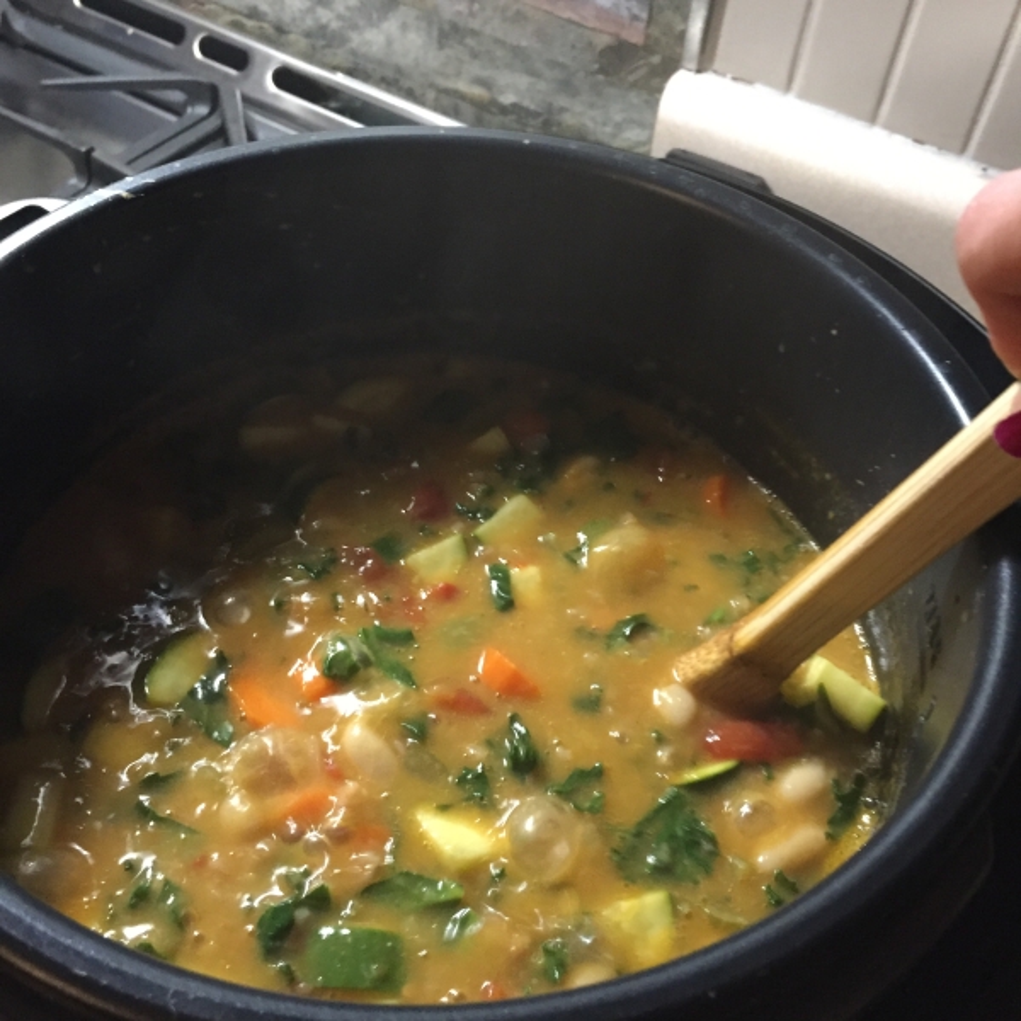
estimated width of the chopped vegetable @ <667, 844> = 1 in
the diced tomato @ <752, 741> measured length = 1 in
